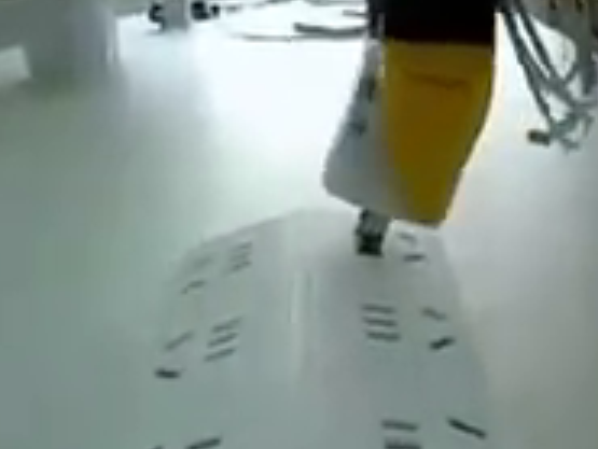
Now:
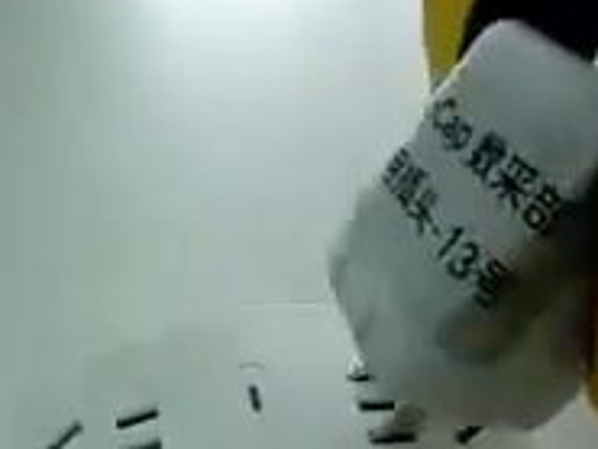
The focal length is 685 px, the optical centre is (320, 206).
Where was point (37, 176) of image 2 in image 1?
[138, 224]
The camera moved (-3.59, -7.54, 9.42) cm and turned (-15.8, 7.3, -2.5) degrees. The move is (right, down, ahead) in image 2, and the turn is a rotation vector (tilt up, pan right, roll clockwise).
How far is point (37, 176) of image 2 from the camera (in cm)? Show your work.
In image 1: (138, 224)
Lens distortion: too large to triangulate
Depth by eye ≈ 21.5 cm
